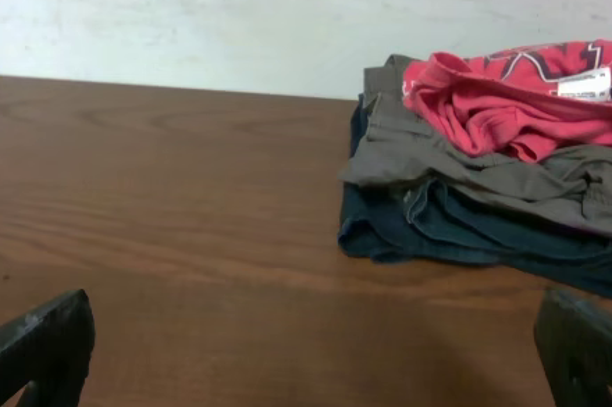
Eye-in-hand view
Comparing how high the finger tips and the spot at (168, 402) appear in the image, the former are higher.
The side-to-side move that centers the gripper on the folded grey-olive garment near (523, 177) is 14.2 cm right.
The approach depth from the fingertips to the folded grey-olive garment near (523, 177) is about 19.9 cm.
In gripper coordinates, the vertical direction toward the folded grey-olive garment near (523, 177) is down.
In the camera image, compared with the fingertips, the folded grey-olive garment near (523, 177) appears higher.
